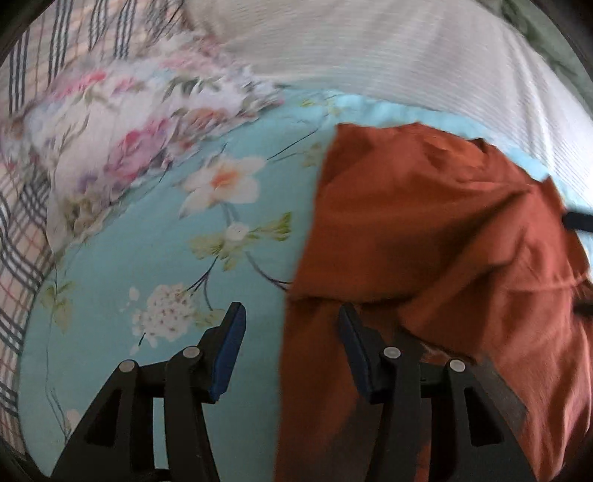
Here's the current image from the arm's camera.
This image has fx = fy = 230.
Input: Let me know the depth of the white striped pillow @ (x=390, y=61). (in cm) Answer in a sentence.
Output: The camera sees the white striped pillow @ (x=390, y=61) at a depth of 28.8cm.
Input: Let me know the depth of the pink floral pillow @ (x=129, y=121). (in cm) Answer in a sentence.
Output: The camera sees the pink floral pillow @ (x=129, y=121) at a depth of 21.1cm.
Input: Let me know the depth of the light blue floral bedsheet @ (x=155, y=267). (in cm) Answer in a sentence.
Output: The camera sees the light blue floral bedsheet @ (x=155, y=267) at a depth of 16.8cm.
